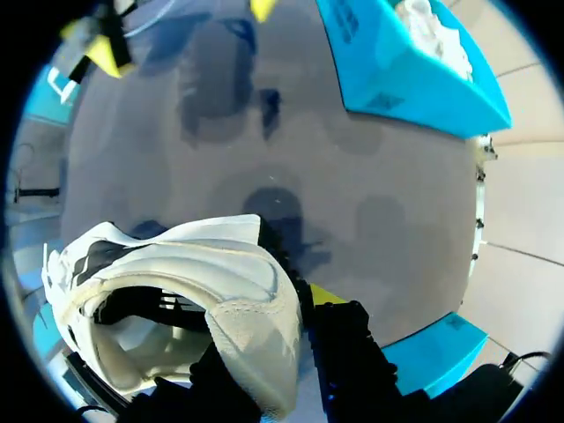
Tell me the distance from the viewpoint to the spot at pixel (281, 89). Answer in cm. about 19.8 centimetres
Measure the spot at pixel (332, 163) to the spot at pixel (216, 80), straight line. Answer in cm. about 19.6 centimetres
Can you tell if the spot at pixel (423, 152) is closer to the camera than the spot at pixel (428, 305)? yes
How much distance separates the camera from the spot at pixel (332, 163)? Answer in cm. about 21.7 centimetres
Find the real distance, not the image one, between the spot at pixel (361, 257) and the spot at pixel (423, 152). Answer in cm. about 19.6 centimetres
